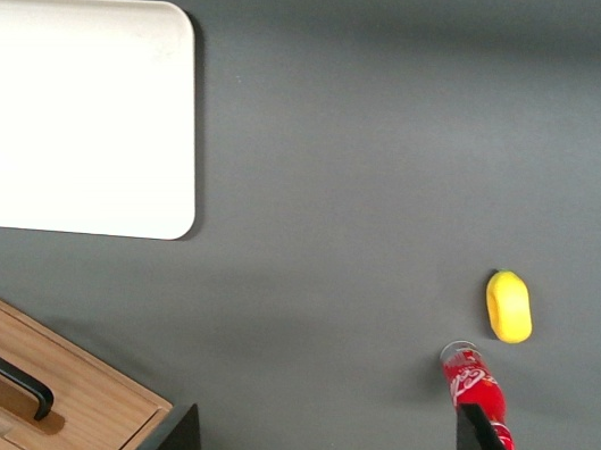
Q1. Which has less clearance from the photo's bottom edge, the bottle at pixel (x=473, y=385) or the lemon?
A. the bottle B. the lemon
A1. A. the bottle

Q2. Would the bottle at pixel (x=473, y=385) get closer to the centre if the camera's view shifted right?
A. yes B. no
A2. A. yes

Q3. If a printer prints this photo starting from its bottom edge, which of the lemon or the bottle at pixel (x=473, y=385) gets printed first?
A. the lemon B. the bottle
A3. B. the bottle

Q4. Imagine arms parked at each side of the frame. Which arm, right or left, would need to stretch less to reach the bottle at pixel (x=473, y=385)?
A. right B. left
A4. A. right

